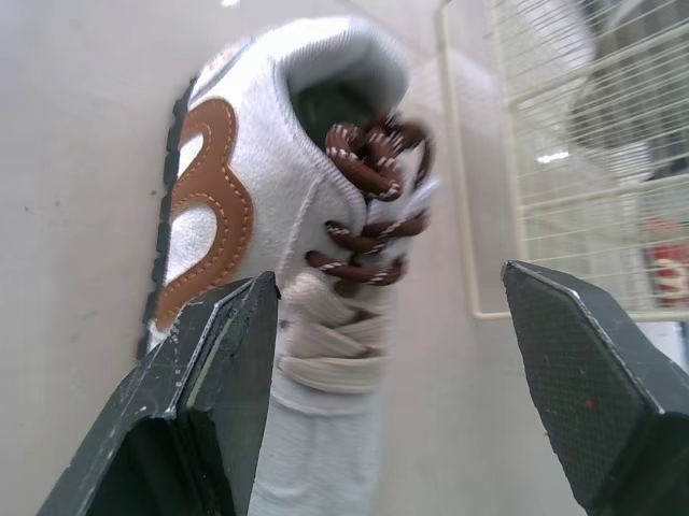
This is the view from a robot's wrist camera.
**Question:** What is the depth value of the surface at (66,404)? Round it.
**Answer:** Maybe 12 centimetres.

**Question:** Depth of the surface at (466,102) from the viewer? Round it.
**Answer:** Approximately 33 centimetres.

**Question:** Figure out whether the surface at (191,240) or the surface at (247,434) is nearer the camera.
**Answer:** I'd say the surface at (247,434).

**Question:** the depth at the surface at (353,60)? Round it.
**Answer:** That's 12 centimetres.

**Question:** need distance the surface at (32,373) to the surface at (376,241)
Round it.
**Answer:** roughly 10 centimetres

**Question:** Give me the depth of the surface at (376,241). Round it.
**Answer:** About 11 centimetres.

